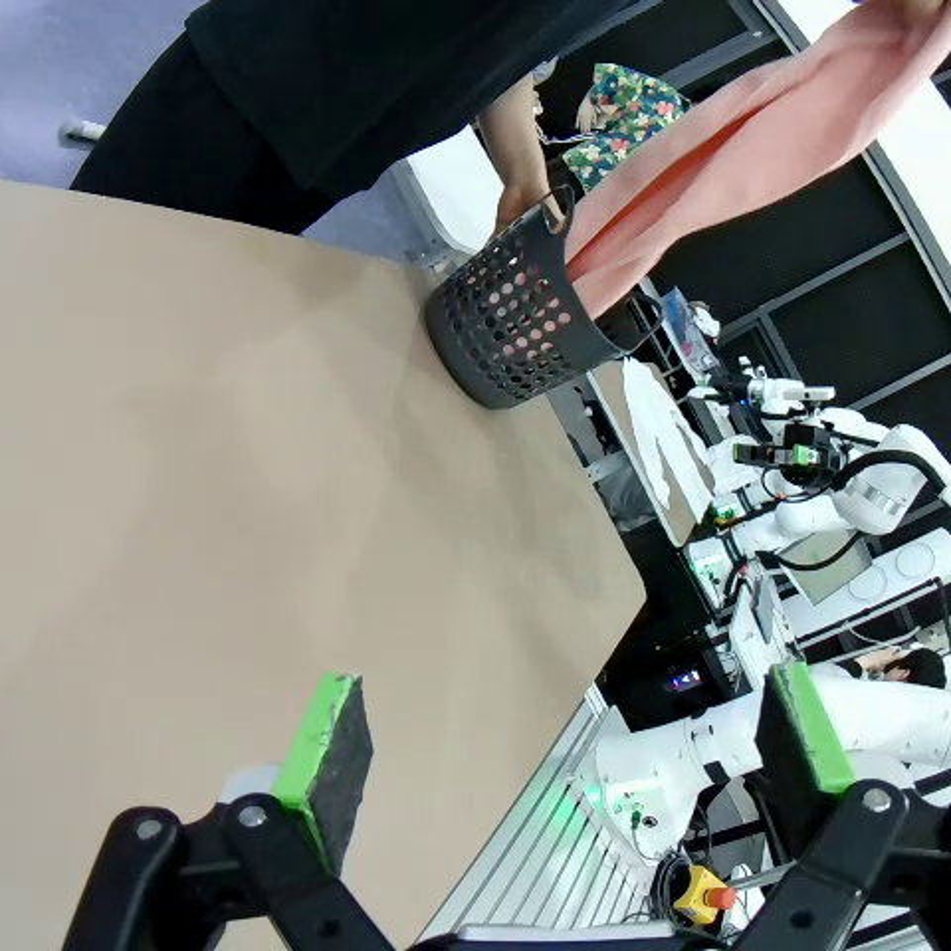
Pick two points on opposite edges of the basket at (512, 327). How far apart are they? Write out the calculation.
Real size ≈ 19.5 cm
Edges: (483, 249), (576, 375)
Size in the image = √((576 − 483)² + (375 − 249)²) = 157 px
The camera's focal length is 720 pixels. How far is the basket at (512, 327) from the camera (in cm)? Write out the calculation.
Depth = focal length × real size ÷ size in the image = 720 × 19.5 ÷ 157 = 89.4 cm
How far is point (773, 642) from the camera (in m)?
2.523
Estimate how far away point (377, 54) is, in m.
0.563
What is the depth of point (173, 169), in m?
0.598
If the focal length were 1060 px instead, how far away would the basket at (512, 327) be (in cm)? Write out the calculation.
Depth = focal length × real size ÷ size in the image = 1060 × 19.5 ÷ 157 = 131.7 cm
